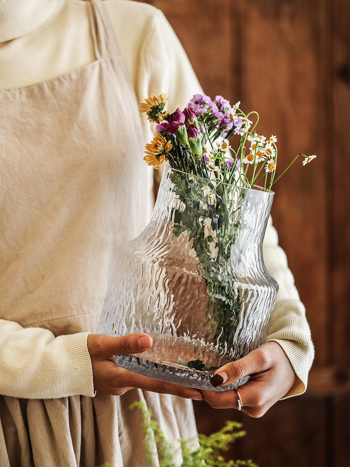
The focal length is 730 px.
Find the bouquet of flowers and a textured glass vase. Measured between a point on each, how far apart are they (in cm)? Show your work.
Bouquet of flowers: pixel (212, 190), depth ≈ 88.3 cm
Textured glass vase: pixel (194, 281), depth ≈ 88.3 cm
Gap in the image plane ≈ 11.2 cm
Depth gap = 88.3 - 88.3 = 0.0 cm
Total distance = √(gap in the image plane² + depth gap²) = √(11.2² + 0.0²) = 11.2 cm
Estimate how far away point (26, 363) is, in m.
0.953
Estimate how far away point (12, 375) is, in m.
0.949
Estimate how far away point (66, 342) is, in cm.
97.1
